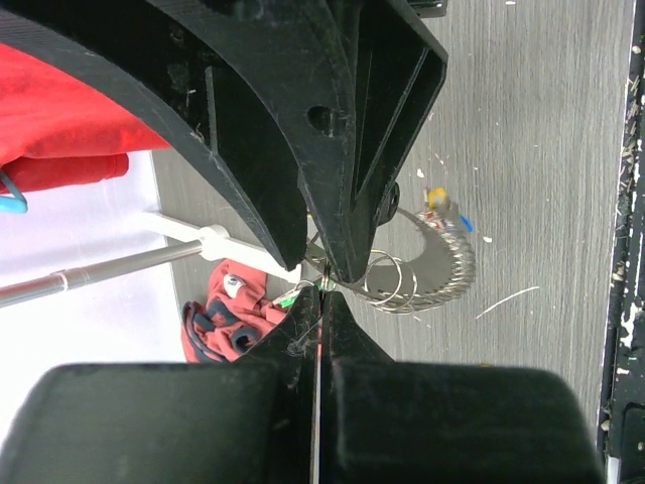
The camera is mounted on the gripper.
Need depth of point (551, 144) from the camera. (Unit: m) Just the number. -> 0.381
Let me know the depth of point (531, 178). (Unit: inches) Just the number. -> 15.7
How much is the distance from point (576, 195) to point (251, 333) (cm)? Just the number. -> 46.6
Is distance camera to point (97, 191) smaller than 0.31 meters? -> No.
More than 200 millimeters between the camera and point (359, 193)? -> No.
